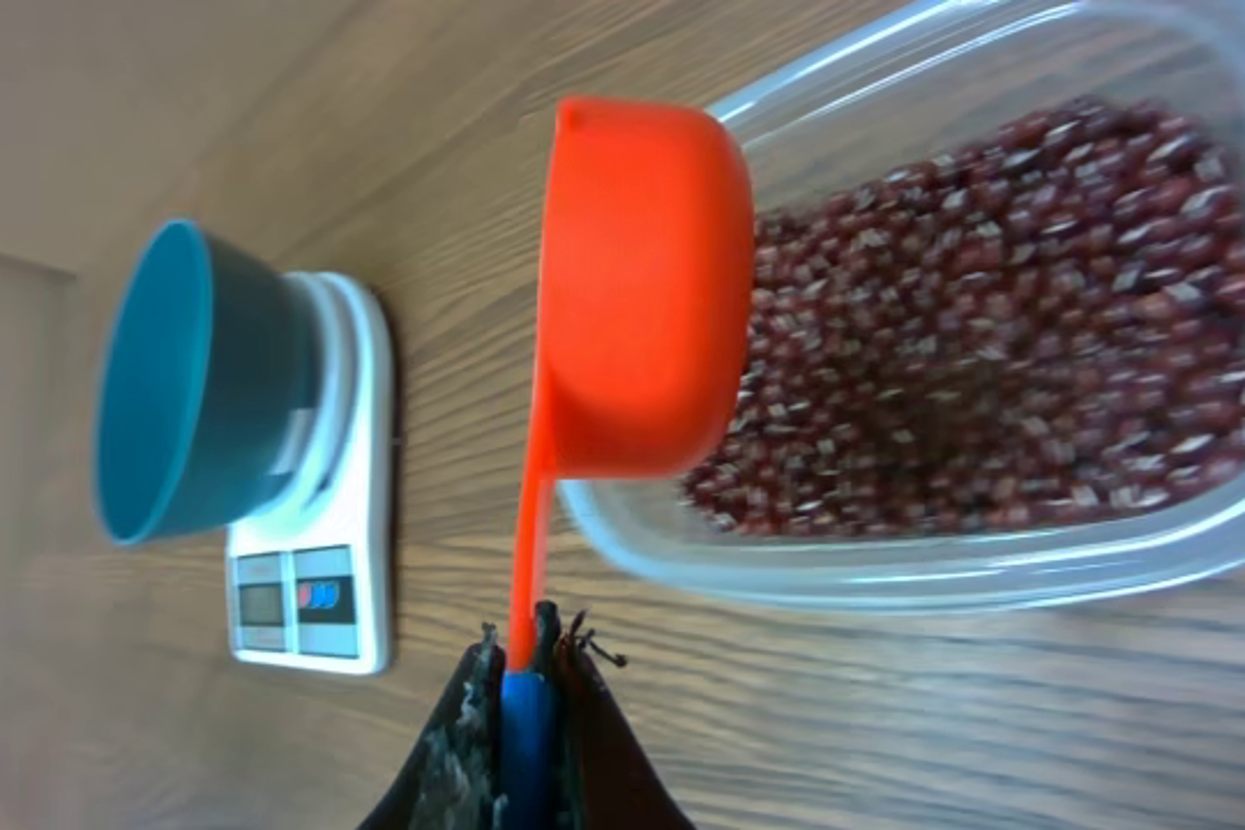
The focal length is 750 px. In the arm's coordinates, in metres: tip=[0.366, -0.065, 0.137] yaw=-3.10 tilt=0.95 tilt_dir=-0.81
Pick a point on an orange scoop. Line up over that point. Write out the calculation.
Orange scoop: at (644, 250)
Going straight down, the gripper lands at: (924, 638)
Error right in the image ≈ 0.014 m (measured in the arm's xy plane; from this camera angle, the point appears left of the landing spot)
Error up in the image ≈ 0.055 m
Image right, in the arm's axes = (cos(yaw), sin(yaw)) = (cos(-3.10), sin(-3.10)) = (-0.999, -0.042)
Image up, in the arm's axes = (-sin(yaw), cos(yaw)) = (0.042, -0.999)
Move = error right · image right + error up · image up = 0.014 · (-0.999, -0.042) + 0.055 · (0.042, -0.999) = (-0.012, -0.056) m
New position = tip + move = (0.366, -0.065) + (-0.012, -0.056) = (0.354, -0.121) m
Distance to move = √((-0.012)² + (-0.056)²) = 0.057 m
Lined up before moving (within 0.02 m)? 0.057 ≥ 0.02, so no
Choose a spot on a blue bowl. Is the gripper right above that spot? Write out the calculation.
Blue bowl: at (204, 390)
Going straight down, the gripper lands at: (924, 638)
Error right in the image ≈ -0.250 m
Error up in the image ≈ 0.092 m
Image right, in the arm's axes = (cos(yaw), sin(yaw)) = (cos(-3.10), sin(-3.10)) = (-0.999, -0.042)
Image up, in the arm's axes = (-sin(yaw), cos(yaw)) = (0.042, -0.999)
Move = error right · image right + error up · image up = -0.250 · (-0.999, -0.042) + 0.092 · (0.042, -0.999) = (0.254, -0.081) m
New position = tip + move = (0.366, -0.065) + (0.254, -0.081) = (0.620, -0.146) m
Distance to move = √(0.254² + (-0.081)²) = 0.267 m
Lined up (within 0.02 m)? 0.267 ≥ 0.02, so no
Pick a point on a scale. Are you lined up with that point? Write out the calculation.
Scale: at (307, 563)
Going straight down, the gripper lands at: (924, 638)
Error right in the image ≈ -0.303 m
Error up in the image ≈ 0.024 m
Image right, in the arm's axes = (cos(yaw), sin(yaw)) = (cos(-3.10), sin(-3.10)) = (-0.999, -0.042)
Image up, in the arm's axes = (-sin(yaw), cos(yaw)) = (0.042, -0.999)
Move = error right · image right + error up · image up = -0.303 · (-0.999, -0.042) + 0.024 · (0.042, -0.999) = (0.304, -0.011) m
New position = tip + move = (0.366, -0.065) + (0.304, -0.011) = (0.670, -0.076) m
Distance to move = √(0.304² + (-0.011)²) = 0.304 m
Lined up (within 0.02 m)? 0.304 ≥ 0.02, so no
